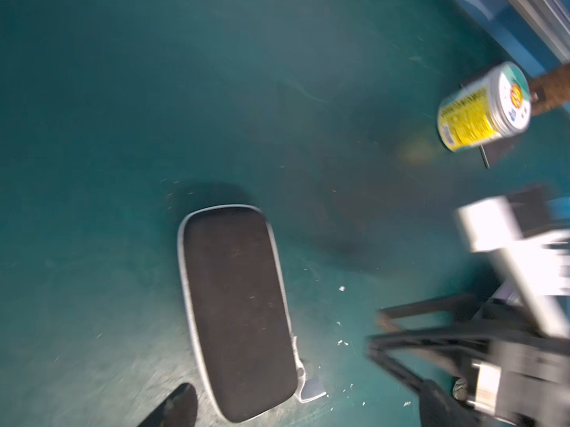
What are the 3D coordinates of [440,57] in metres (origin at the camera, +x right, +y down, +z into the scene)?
(0.237, -0.221, 0.395)

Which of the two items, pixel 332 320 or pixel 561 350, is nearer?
pixel 561 350

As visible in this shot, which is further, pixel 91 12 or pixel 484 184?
pixel 484 184

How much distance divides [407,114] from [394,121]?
0.094 feet

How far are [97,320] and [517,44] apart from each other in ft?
2.329

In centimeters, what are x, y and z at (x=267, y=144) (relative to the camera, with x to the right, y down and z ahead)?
(-1.7, -6.6, 28.0)

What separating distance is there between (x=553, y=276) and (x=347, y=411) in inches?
10.00

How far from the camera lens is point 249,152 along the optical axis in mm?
272

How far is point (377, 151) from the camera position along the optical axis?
336 mm

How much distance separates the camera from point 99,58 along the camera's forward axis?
9.13 inches

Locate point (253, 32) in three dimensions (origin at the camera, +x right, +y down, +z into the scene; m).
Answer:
(-0.031, -0.171, 0.282)

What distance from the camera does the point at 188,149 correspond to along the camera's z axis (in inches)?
9.89

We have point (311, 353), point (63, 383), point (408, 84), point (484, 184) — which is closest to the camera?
point (63, 383)

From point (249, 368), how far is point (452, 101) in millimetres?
409

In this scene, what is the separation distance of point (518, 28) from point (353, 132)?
385 mm

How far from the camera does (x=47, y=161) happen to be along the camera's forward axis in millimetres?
214

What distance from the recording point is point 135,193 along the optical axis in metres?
0.233

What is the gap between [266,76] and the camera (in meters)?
0.284

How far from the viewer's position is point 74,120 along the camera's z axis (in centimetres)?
22.2

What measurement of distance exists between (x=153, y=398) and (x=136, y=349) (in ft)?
0.140

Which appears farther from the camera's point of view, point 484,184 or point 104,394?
point 484,184

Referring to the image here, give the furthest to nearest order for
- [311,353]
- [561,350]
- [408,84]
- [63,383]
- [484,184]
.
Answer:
[484,184], [408,84], [311,353], [63,383], [561,350]

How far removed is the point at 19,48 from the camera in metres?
0.214
